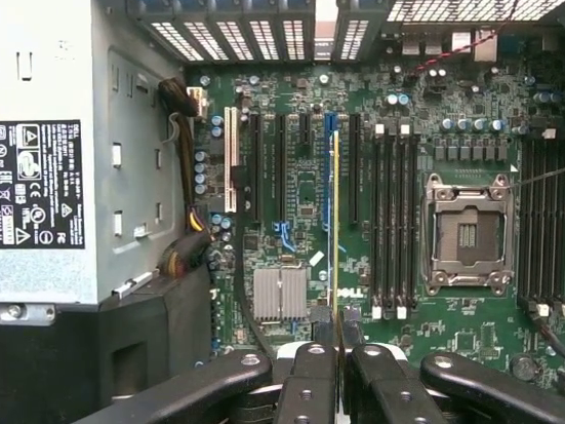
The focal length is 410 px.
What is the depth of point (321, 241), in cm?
34.3
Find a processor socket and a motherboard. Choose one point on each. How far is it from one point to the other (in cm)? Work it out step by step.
Processor socket: at (468, 233), depth ≈ 33.6 cm
Motherboard: at (392, 208), depth ≈ 33.8 cm
Gap across the image ≈ 6.7 cm
Depth gap = 33.8 − 33.6 = 0.2 cm
Distance = √(gap across the image² + depth gap²) = √(6.7² + 0.2²) = 6.7 cm
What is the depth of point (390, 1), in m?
0.243
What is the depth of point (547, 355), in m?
0.342
